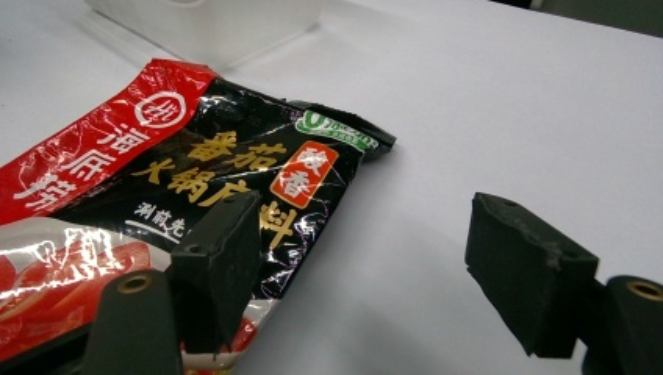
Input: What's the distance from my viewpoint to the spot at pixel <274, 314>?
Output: 14.0 centimeters
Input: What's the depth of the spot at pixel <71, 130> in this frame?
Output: 16.7 centimeters
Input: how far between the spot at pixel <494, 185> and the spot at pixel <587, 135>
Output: 8.1 centimeters
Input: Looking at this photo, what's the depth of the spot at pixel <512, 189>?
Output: 18.1 centimeters
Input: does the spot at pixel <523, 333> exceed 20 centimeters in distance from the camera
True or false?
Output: false
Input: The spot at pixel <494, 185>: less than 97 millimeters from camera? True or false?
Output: false
